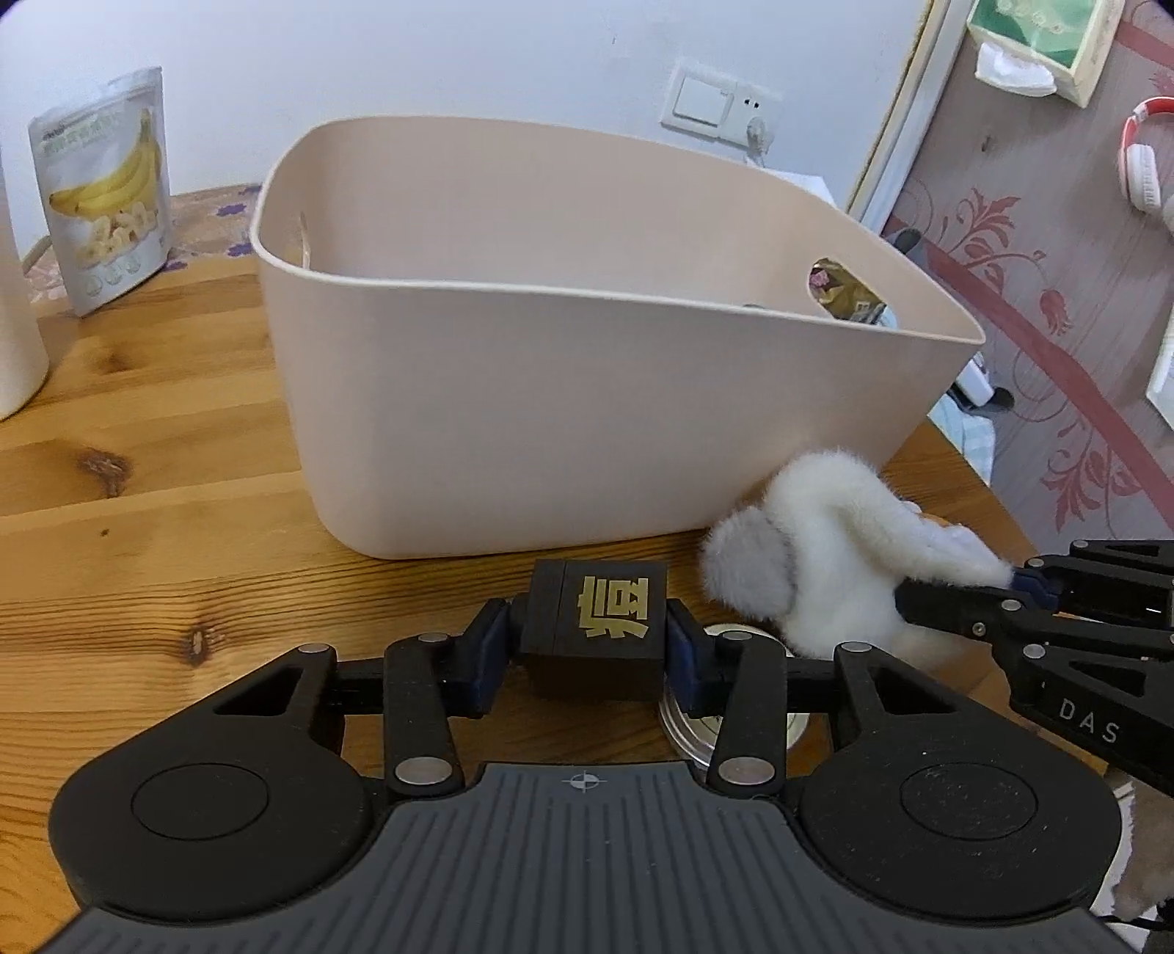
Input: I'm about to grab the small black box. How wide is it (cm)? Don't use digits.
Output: three centimetres
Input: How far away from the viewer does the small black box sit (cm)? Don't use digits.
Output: thirteen centimetres
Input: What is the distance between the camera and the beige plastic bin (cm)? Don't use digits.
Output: twelve centimetres
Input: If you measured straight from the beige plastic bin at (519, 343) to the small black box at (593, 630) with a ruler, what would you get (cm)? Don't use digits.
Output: seven centimetres
